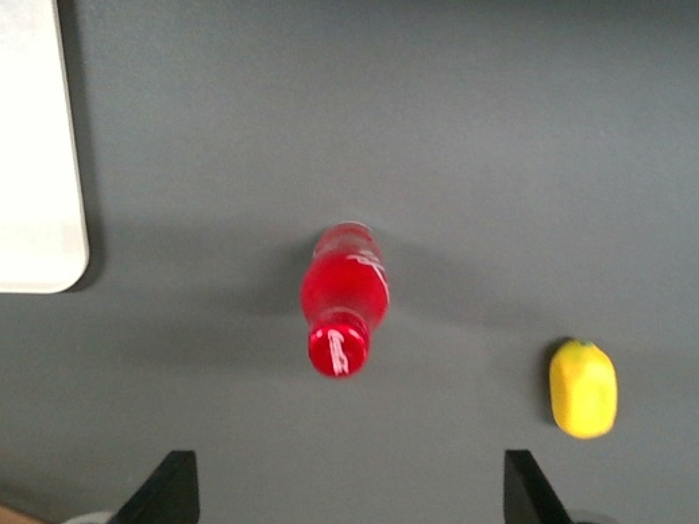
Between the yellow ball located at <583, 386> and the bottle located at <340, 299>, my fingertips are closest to the bottle.
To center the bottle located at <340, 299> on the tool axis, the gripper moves 0.8 cm left and 3.2 cm up.
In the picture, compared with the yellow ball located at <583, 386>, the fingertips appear lower.
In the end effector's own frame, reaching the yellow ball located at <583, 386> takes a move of 16.5 cm right, 5.7 cm down and 23.5 cm forward.
